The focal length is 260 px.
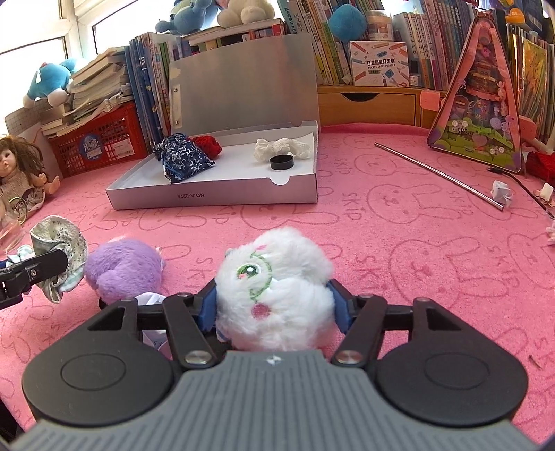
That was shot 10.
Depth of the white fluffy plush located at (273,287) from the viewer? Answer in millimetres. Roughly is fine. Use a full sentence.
The distance from the camera to the white fluffy plush located at (273,287) comes out to 115mm.
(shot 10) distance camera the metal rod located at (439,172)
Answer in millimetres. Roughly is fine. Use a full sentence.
As far as I can tell, the metal rod located at (439,172) is 297mm from the camera.
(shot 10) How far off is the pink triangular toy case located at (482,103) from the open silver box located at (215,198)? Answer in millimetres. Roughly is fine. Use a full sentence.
The distance from the open silver box located at (215,198) to the pink triangular toy case located at (482,103) is 430mm.
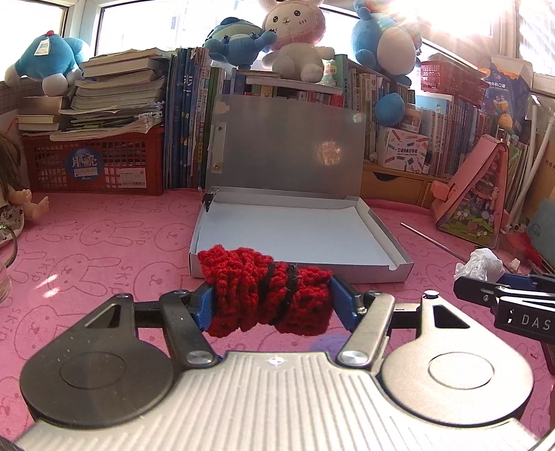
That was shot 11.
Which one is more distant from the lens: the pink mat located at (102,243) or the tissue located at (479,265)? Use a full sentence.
Between the pink mat located at (102,243) and the tissue located at (479,265), the more distant from the lens is the pink mat.
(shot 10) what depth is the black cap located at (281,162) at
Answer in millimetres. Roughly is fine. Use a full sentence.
The black cap located at (281,162) lies at roughly 370mm from the camera.
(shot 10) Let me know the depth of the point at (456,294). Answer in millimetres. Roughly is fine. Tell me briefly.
The point at (456,294) is at a depth of 154mm.
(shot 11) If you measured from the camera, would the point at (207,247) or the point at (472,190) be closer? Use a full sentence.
Of the point at (207,247) and the point at (472,190), the one in front from the camera's view is the point at (207,247).
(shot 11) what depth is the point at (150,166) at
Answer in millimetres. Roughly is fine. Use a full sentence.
The distance from the camera to the point at (150,166) is 467mm.
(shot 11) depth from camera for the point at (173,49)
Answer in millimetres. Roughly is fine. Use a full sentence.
From where the picture was taken, the point at (173,49) is about 393mm away.
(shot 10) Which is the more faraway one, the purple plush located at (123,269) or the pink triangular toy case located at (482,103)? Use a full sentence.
Comparing how far the purple plush located at (123,269) and the pink triangular toy case located at (482,103) are from the camera, the farther is the pink triangular toy case.
